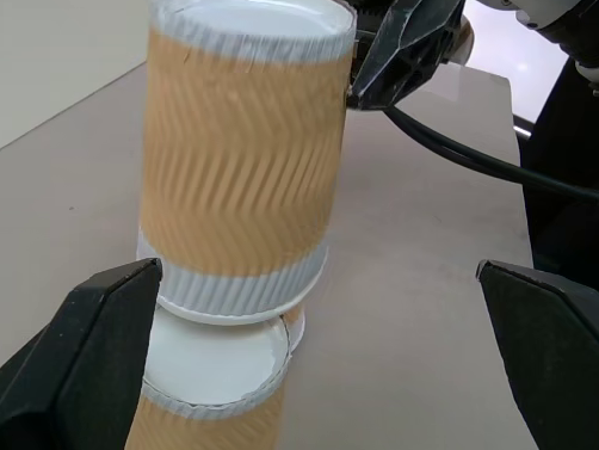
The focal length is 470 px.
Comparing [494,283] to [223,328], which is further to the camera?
[223,328]

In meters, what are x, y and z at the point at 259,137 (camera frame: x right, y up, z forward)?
(-0.010, 0.022, 0.119)

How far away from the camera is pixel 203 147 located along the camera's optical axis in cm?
11.9

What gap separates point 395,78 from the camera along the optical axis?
135mm

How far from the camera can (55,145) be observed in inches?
13.64

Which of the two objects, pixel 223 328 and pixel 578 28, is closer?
pixel 223 328

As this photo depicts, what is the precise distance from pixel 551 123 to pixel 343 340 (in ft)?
2.591

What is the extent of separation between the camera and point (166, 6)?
0.384 ft

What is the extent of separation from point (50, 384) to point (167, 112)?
8.0 cm

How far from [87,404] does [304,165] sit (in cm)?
8.3

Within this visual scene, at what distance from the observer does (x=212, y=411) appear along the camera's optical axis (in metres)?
0.134

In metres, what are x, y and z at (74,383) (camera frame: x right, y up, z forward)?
(-0.030, -0.021, 0.060)

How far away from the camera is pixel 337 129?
13.3 centimetres

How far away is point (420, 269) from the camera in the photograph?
0.326 metres

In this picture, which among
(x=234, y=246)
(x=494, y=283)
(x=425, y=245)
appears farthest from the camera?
(x=425, y=245)

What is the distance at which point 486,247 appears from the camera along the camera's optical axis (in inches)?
14.10

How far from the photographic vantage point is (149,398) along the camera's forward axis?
13.6cm

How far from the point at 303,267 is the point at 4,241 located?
0.208 metres

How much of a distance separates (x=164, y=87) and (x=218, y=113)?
0.017m

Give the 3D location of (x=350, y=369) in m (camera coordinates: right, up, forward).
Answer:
(0.027, -0.078, 0.250)

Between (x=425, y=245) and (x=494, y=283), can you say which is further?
(x=425, y=245)

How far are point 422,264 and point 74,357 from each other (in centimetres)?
29.4

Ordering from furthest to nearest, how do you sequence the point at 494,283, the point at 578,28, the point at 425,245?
the point at 425,245
the point at 578,28
the point at 494,283
